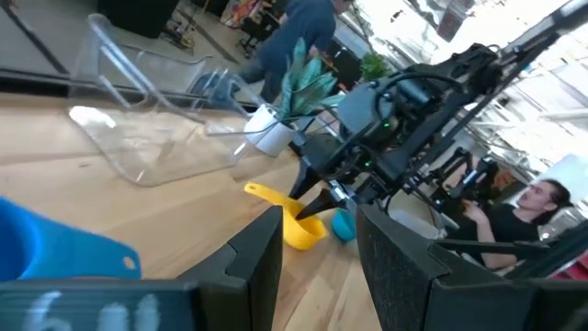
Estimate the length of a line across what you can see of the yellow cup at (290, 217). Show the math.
True size ~ 12.0 cm
Edges: (256, 184), (315, 242)
Size in pixels = sqrt((315 - 256)**2 + (242 - 184)**2) = 83 px
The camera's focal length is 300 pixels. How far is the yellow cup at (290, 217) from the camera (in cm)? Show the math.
Depth = focal length * true size / size in pixels = 300 * 12.0 / 83 = 43.4 cm
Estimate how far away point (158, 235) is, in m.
0.291
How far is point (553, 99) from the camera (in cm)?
334.1
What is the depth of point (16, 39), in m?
1.770
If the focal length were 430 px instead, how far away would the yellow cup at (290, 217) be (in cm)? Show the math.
Depth = focal length * true size / size in pixels = 430 * 12.0 / 83 = 62.2 cm
